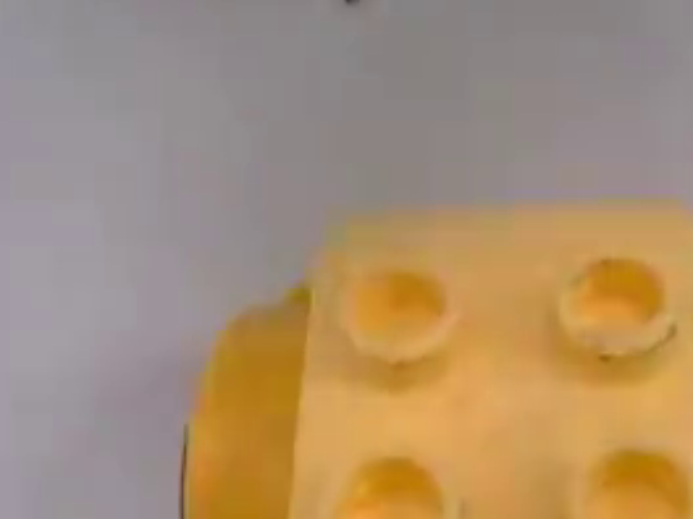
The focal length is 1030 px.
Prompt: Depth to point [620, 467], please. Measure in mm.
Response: approx. 63 millimeters

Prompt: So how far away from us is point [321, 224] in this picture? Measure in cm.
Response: approx. 14.4 centimeters

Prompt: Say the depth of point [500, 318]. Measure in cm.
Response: approx. 7.0 centimeters

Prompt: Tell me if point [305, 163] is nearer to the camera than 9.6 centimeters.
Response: no

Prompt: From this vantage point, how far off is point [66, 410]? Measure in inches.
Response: approx. 5.2 inches

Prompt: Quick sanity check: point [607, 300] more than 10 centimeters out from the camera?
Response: no

